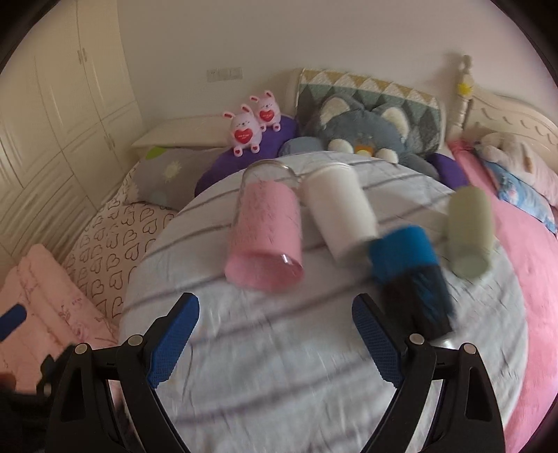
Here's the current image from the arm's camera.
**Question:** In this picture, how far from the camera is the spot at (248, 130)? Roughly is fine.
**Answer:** 24 inches

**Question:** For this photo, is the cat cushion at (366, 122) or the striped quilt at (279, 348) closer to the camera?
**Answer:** the striped quilt

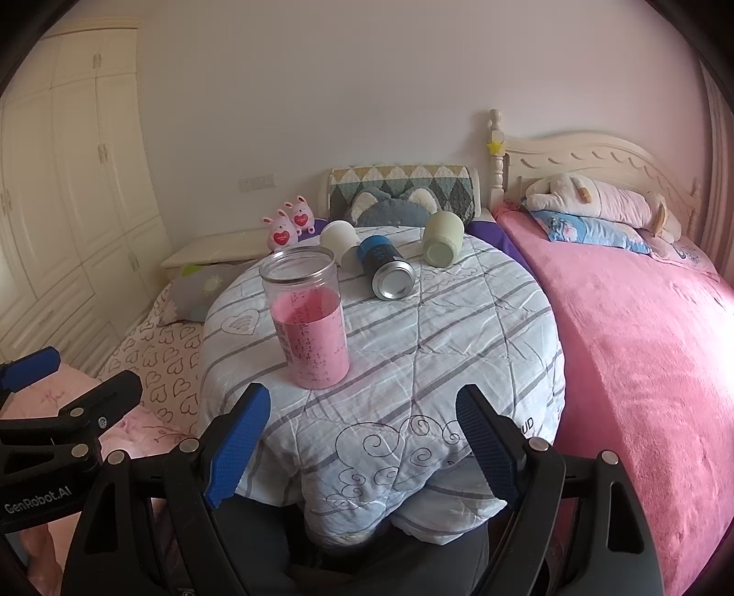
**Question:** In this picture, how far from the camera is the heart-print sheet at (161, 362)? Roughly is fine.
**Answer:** 38 inches

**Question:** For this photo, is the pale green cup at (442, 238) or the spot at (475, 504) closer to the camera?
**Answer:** the spot at (475, 504)

